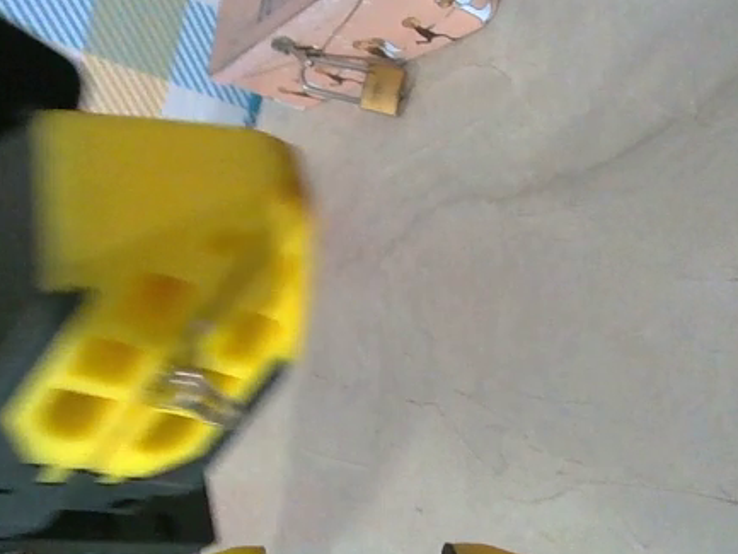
Q1. Would the thin silvery key near column 196, row 391 be more than 6.8 inches from the camera in this shot? (yes/no)
A1. no

Q2. Not the pixel distance, the real one: how far is point column 721, row 0 from the thin silvery key near column 196, row 391?
A2. around 10.8 inches

Q3. What's the distance to point column 496, row 340 from the camera position?
A3. around 13.6 inches

